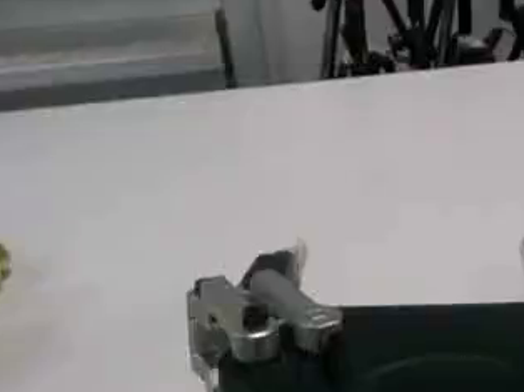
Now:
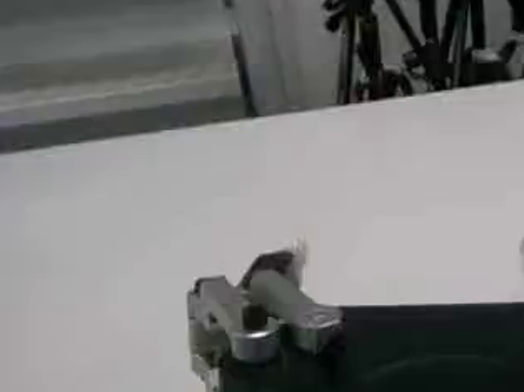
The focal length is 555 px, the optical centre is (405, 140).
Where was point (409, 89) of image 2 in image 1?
[393, 70]
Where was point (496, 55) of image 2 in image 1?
[481, 43]
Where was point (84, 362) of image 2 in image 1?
[50, 326]
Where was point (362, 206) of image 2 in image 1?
[343, 179]
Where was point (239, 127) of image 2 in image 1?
[221, 99]
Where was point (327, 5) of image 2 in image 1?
out of view
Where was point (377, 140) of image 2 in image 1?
[360, 117]
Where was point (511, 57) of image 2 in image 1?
[496, 45]
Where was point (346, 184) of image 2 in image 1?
[327, 158]
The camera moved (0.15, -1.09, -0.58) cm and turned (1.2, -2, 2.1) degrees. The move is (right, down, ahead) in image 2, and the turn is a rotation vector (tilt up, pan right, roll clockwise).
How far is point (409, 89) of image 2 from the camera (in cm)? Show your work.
In image 1: (393, 70)
Lens distortion: small
With the camera's turn undone = (393, 70) rotated by (-1.2, 2, -2.1) degrees = (410, 82)
Shift in y = 82 − 89 = -7 px, too small to triangulate
Estimated depth ≈ 124.7 cm
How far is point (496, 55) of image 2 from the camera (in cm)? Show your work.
In image 1: (481, 43)
Lens distortion: small
With the camera's turn undone = (481, 43) rotated by (-1.2, 2, -2.1) degrees = (497, 51)
Shift in y = 51 − 55 = -4 px, too small to triangulate
Estimated depth ≈ 137.0 cm
